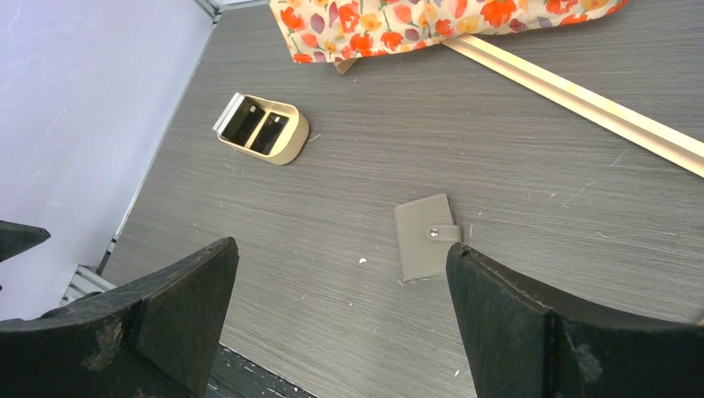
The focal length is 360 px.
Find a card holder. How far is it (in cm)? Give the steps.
Pixel: (428, 231)
Opposite edges: (425, 198), (434, 276)
Span in the image = sqrt((434 - 425)^2 + (276 - 198)^2) = 79 px
Physical span ≈ 10.4 cm
Distance = focal length * physical span / span in the image = 360 * 10.4 / 79 = 47.4 cm
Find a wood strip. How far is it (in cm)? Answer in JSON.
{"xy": [673, 145], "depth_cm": 36.2}
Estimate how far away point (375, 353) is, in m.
0.460
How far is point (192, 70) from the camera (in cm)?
88.1
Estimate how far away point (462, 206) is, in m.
0.472
